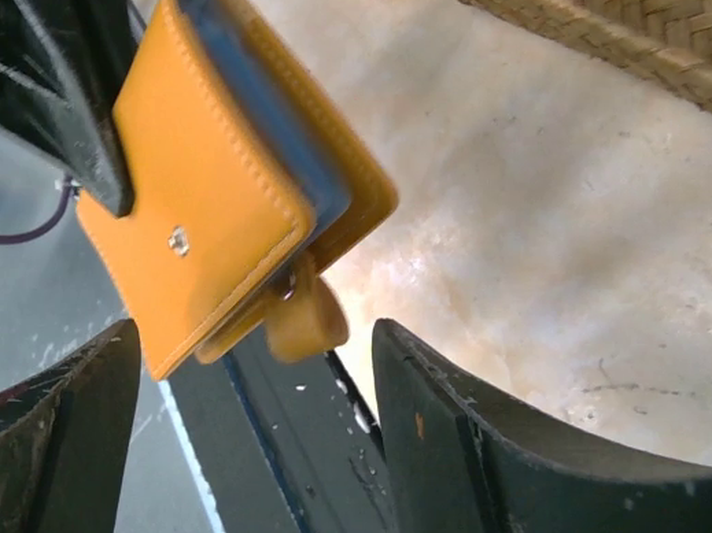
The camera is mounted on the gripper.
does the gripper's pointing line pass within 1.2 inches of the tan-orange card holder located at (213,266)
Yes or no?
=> Yes.
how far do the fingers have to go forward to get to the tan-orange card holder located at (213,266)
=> ~0.012 meters.
